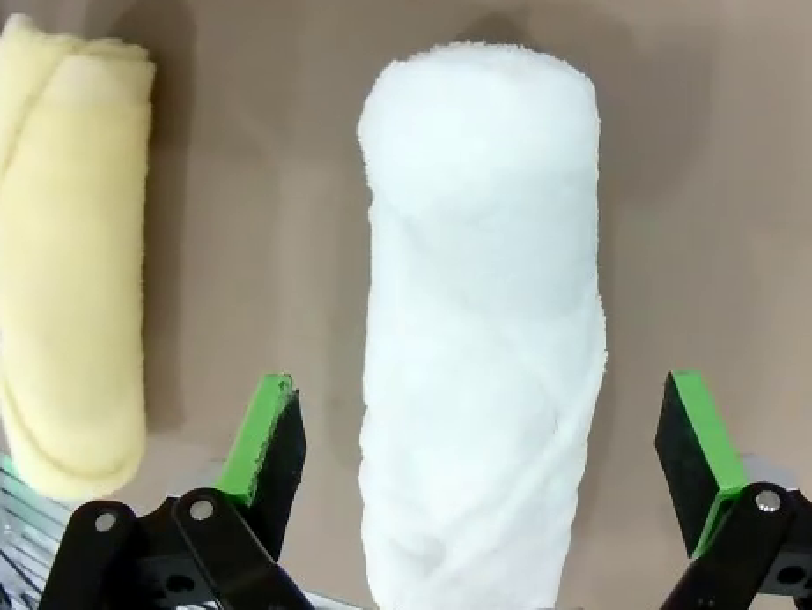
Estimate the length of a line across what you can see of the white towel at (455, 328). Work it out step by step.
Actual span: about 7.6 cm
Edges: (367, 328), (605, 328)
Apparent span = 605 - 367 = 238 px
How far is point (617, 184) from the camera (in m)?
0.240
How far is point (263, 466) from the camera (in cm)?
10.4
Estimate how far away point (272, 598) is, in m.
0.070
